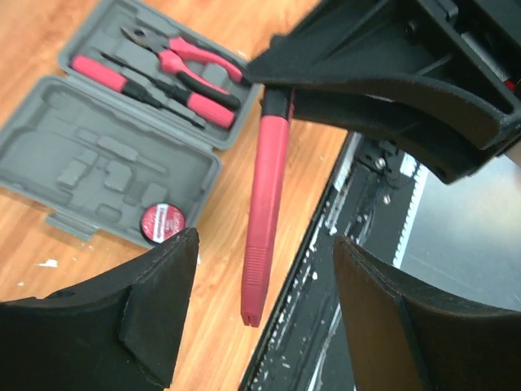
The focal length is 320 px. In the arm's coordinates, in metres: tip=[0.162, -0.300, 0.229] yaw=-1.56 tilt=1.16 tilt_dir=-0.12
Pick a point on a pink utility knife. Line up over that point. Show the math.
Pink utility knife: at (278, 101)
Going straight down, the gripper lands at: (262, 238)
Error right in the picture ≈ 0.004 m
Error up in the picture ≈ 0.070 m
Picture right, in the arm's axes = (cos(yaw), sin(yaw)) = (cos(-1.56), sin(-1.56)) = (0.011, -1.000)
Picture up, in the arm's axes = (-sin(yaw), cos(yaw)) = (1.000, 0.011)
Move = error right × picture right + error up × picture up = 0.004 × (0.011, -1.000) + 0.070 × (1.000, 0.011) = (0.070, -0.003) m
New position = tip + move = (0.162, -0.300) + (0.070, -0.003) = (0.232, -0.303) m
Distance to move = √(0.070² + (-0.003)²) = 0.070 m
Already lined up (within 0.02 m)? 0.070 ≥ 0.02, so no
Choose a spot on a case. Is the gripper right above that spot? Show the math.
Case: at (87, 151)
Going straight down, the gripper lands at: (262, 238)
Error right in the picture ≈ -0.134 m
Error up in the picture ≈ 0.106 m
Picture right, in the arm's axes = (cos(yaw), sin(yaw)) = (cos(-1.56), sin(-1.56)) = (0.011, -1.000)
Picture up, in the arm's axes = (-sin(yaw), cos(yaw)) = (1.000, 0.011)
Move = error right × picture right + error up × picture up = -0.134 × (0.011, -1.000) + 0.106 × (1.000, 0.011) = (0.105, 0.135) m
New position = tip + move = (0.162, -0.300) + (0.105, 0.135) = (0.267, -0.165) m
Distance to move = √(0.105² + 0.135²) = 0.171 m
Lined up (within 0.02 m)? 0.171 ≥ 0.02, so no
